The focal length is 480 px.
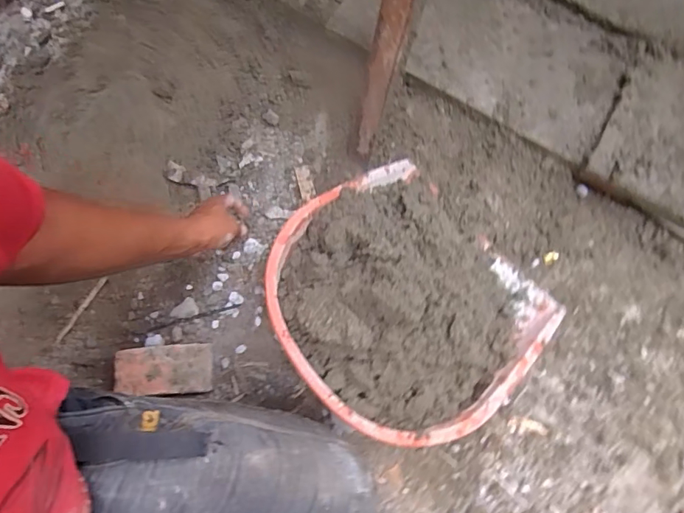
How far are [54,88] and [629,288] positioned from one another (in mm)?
1123

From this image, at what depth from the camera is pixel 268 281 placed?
0.711m

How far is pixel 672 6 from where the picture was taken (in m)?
0.916

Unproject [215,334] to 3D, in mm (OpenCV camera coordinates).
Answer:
(-218, 135, 821)

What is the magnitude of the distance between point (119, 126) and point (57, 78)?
164 mm

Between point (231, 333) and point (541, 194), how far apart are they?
610 millimetres

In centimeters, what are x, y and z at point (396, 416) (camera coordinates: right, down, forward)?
(7.5, 22.3, 67.6)

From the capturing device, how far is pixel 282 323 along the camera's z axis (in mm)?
690

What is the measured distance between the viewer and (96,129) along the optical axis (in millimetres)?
912

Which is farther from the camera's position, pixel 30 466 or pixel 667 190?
pixel 667 190

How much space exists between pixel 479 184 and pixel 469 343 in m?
0.327

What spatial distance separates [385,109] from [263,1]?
396mm

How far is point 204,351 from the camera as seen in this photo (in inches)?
30.09

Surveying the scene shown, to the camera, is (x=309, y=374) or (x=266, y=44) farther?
(x=266, y=44)

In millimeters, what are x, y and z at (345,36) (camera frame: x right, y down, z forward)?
(5, -440, 968)

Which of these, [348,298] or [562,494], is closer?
[348,298]

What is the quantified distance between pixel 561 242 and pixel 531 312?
15.2cm

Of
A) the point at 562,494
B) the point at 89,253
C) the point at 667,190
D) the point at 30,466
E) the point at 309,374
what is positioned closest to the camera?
the point at 30,466

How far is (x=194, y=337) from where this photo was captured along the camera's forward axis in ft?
2.631

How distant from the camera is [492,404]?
71.1cm

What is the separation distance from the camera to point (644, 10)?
944 millimetres

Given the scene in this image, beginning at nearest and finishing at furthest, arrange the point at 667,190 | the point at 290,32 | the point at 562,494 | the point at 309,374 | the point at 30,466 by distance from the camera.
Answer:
the point at 30,466
the point at 309,374
the point at 562,494
the point at 667,190
the point at 290,32

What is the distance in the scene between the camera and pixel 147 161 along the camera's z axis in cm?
89.6
